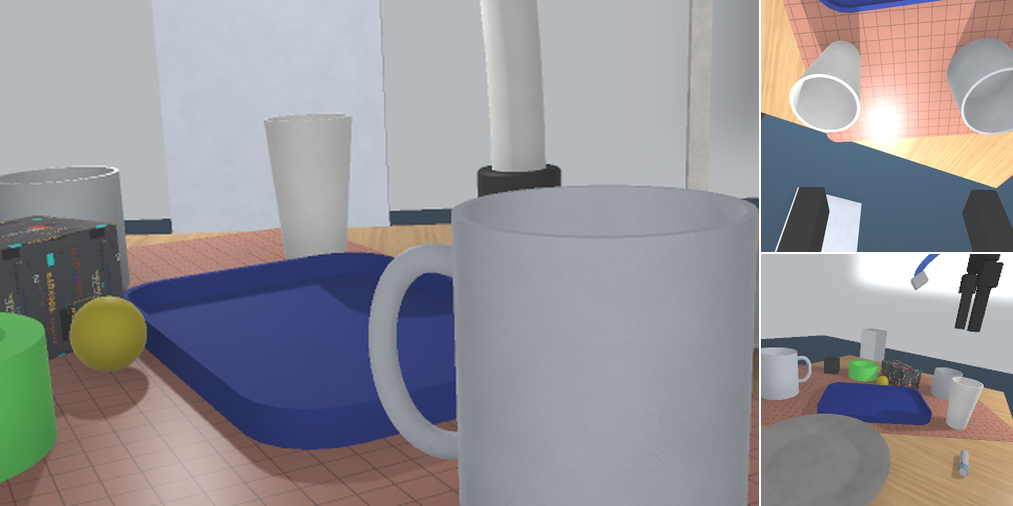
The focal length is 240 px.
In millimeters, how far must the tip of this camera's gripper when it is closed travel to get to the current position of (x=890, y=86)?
221

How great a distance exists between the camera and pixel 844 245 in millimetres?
1500

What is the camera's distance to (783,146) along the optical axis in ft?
4.608

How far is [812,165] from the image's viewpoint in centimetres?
151.7

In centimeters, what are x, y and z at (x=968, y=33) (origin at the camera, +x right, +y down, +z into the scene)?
(9.8, -11.2, 28.5)

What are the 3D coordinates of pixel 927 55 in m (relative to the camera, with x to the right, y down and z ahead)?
(0.052, -0.091, 0.303)

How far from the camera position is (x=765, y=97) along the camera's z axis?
0.346 m

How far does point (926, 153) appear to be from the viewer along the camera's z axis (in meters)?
0.419

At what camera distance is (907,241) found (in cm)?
217.6

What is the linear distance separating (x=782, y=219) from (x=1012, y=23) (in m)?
2.133

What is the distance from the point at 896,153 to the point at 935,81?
15.2cm

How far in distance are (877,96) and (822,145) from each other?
1131 mm

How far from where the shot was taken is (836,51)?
0.254m

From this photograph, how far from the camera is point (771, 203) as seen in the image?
1786 millimetres

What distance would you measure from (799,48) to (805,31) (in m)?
0.024

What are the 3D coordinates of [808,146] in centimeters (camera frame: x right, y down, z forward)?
(-47.0, 12.4, 140.6)

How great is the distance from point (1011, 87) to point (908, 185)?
140.8 centimetres

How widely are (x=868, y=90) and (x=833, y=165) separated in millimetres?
1255

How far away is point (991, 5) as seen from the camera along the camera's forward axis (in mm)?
266
